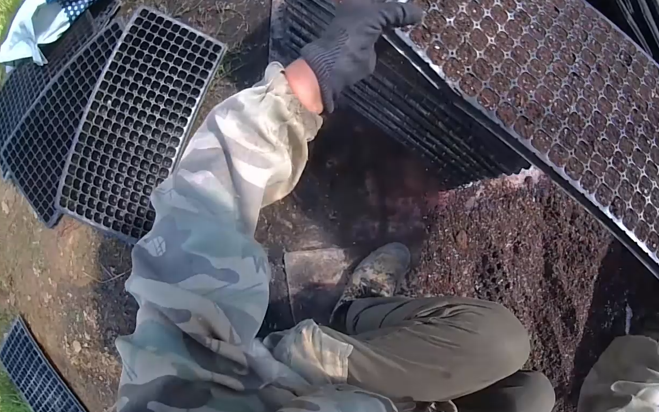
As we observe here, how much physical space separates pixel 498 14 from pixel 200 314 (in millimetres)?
414

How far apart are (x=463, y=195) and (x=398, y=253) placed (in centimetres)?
22.2

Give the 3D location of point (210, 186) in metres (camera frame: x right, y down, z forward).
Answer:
(-0.102, -0.015, 0.271)

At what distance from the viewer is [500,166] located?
0.506m

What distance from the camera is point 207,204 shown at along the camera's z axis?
26.7 centimetres

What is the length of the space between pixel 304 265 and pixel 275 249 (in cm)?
7.5

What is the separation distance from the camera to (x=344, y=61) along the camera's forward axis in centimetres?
29.4

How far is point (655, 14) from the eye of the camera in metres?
0.703

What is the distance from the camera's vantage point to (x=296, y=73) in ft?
0.952

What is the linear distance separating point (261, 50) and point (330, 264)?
57.7 cm

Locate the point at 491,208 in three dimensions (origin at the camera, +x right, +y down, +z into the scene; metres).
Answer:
(0.392, 0.013, 0.736)

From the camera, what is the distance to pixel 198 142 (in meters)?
0.285

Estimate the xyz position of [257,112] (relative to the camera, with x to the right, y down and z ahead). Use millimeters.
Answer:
(-61, -75, 260)

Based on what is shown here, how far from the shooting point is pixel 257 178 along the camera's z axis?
265 millimetres

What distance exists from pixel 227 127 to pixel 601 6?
3.789 ft

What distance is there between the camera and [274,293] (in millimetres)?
729

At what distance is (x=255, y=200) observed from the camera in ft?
0.881

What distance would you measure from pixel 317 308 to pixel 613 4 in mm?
1224
